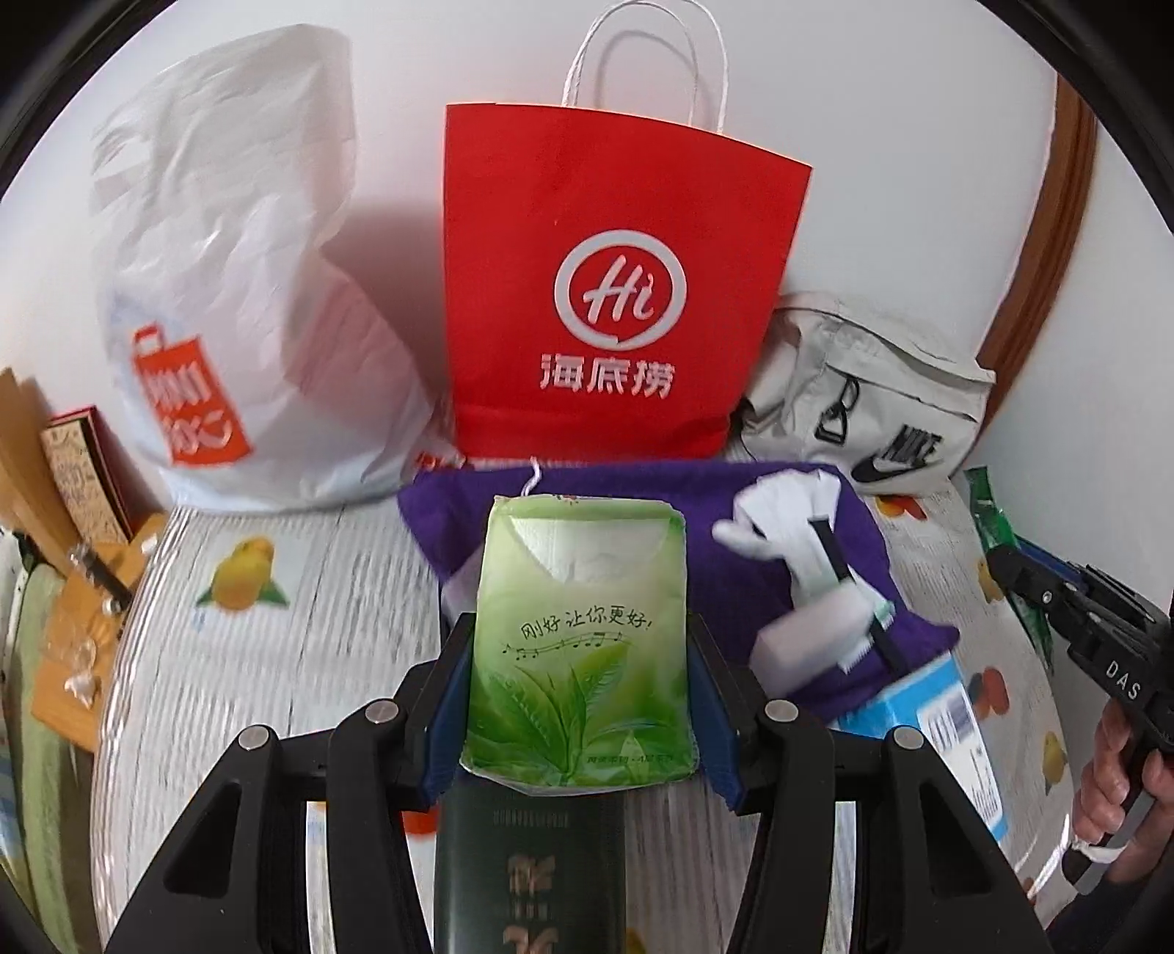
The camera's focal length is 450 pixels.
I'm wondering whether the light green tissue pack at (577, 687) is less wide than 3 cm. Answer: No
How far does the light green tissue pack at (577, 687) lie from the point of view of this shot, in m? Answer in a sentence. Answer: The light green tissue pack at (577, 687) appears at a camera distance of 0.097 m.
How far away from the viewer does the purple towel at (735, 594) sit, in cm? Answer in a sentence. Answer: The purple towel at (735, 594) appears at a camera distance of 30.4 cm.
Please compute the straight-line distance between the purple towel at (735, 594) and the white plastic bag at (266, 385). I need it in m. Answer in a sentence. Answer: A straight line from the purple towel at (735, 594) to the white plastic bag at (266, 385) would be 0.324 m long.
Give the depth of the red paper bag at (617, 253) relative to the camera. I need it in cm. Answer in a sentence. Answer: The camera sees the red paper bag at (617, 253) at a depth of 24.3 cm.
